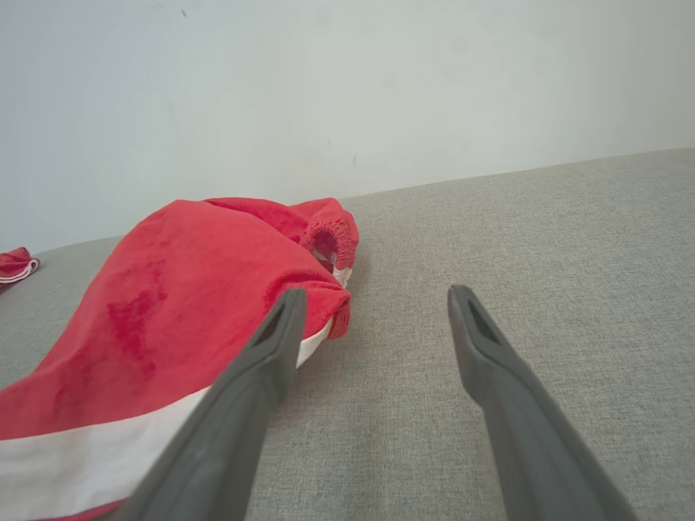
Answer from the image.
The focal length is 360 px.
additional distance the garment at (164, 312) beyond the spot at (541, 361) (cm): 3.9
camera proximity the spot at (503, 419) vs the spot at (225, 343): spot at (503, 419)
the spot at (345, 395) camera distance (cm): 18.5
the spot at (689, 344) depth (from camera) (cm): 15.1
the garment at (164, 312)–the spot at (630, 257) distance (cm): 29.0
